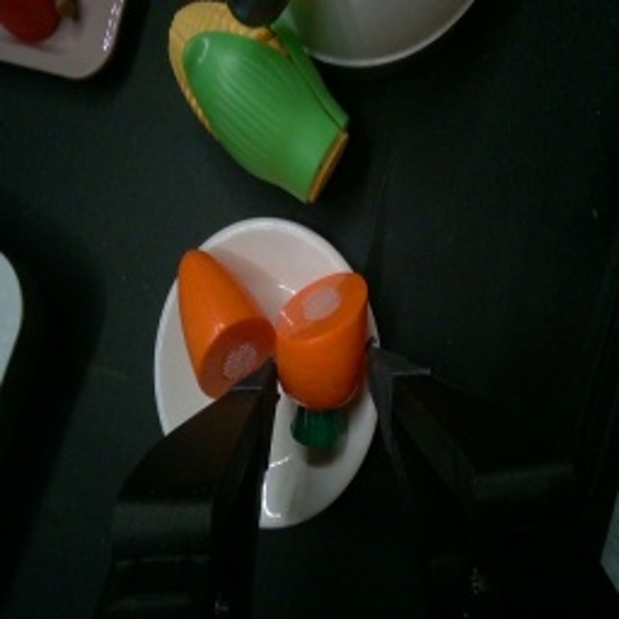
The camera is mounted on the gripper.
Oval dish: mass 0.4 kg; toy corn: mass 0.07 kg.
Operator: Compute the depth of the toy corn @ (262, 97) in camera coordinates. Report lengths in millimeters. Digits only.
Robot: 139
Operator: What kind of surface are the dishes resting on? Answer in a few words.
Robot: A dark, flat surface
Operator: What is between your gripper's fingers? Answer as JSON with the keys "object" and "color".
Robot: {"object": "toy carrot half", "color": "orange"}
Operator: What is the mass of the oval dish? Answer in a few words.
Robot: 0.4 kg
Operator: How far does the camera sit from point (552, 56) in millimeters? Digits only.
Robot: 160
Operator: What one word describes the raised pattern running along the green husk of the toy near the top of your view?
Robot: Ridged
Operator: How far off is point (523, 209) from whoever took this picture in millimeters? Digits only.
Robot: 161
